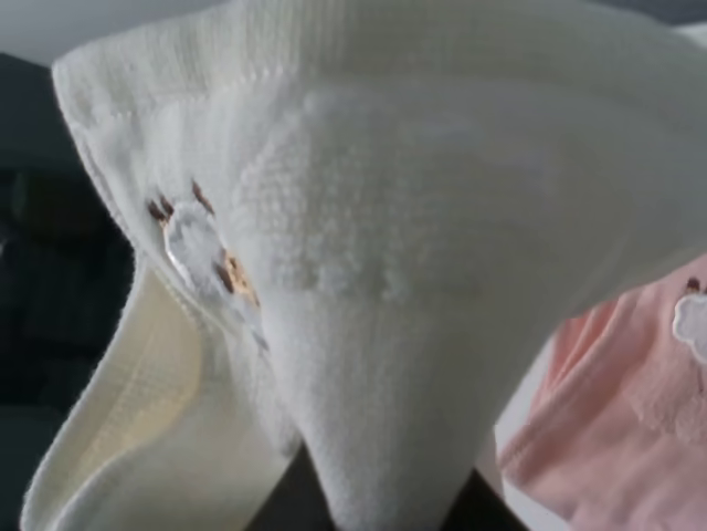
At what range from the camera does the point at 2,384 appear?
1.507 metres
